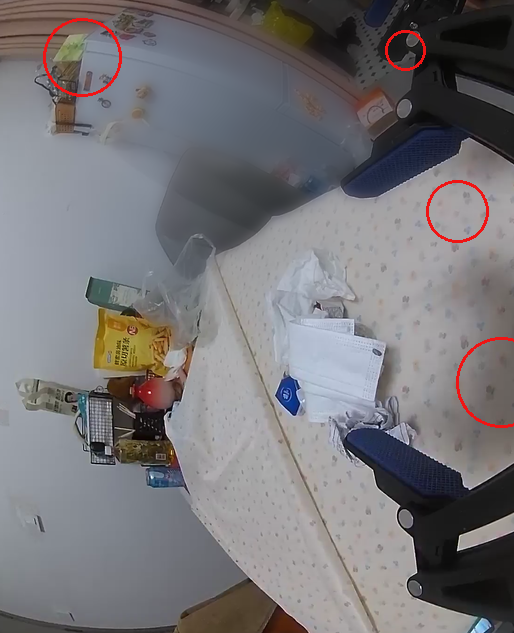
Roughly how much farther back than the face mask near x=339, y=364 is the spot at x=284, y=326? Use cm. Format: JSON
{"value_cm": 4.7}
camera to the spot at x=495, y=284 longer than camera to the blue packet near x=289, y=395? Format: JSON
{"value": false}
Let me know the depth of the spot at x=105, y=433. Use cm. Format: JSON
{"value_cm": 86.1}
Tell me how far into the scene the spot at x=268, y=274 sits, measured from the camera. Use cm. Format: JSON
{"value_cm": 50.8}
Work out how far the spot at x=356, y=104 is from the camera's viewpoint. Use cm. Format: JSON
{"value_cm": 122.5}
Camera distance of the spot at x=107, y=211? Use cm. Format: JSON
{"value_cm": 108.2}
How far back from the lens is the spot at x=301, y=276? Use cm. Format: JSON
{"value_cm": 32.8}
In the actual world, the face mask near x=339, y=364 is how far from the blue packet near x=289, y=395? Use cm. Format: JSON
{"value_cm": 13.6}
